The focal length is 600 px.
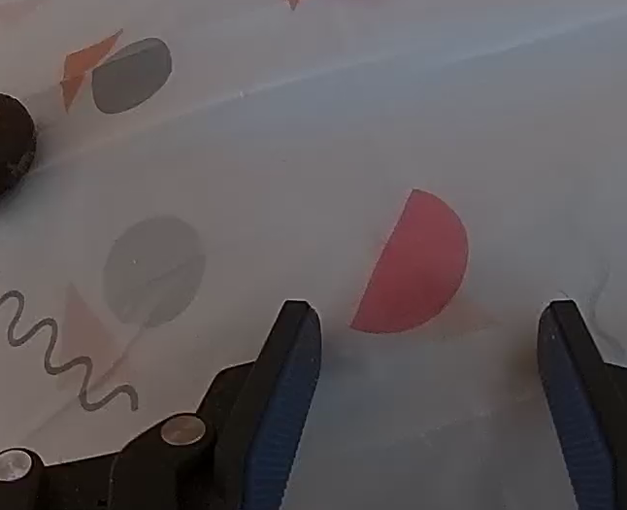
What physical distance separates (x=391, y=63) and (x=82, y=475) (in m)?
0.13

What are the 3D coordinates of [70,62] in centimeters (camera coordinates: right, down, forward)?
(-9.2, -6.6, 19.9)

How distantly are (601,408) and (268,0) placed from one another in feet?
0.55

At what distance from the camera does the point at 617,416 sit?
0.08m

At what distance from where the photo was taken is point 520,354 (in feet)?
0.40

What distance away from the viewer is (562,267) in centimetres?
12.7

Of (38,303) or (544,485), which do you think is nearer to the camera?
(544,485)

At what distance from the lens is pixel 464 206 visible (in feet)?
0.46

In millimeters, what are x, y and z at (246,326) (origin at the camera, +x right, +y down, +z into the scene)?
(-16, 17, 138)

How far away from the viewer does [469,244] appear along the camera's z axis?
0.442 ft

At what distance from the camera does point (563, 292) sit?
0.12 m

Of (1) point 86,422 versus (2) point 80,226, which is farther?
(2) point 80,226

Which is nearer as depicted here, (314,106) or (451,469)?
(451,469)

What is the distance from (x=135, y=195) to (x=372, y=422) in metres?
0.09

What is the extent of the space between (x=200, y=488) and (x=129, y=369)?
0.230 ft

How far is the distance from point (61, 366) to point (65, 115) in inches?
3.42

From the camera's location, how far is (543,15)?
160 millimetres

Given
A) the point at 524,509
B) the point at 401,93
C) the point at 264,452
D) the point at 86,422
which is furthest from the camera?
the point at 401,93

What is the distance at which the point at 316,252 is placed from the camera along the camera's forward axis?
0.469 ft

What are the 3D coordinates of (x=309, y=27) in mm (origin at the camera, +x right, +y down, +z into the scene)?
(-3, -71, 179)

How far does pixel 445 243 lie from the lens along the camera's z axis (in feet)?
0.45

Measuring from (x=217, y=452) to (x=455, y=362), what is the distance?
6.2 cm

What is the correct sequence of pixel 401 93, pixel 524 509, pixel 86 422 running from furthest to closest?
pixel 401 93 > pixel 86 422 > pixel 524 509
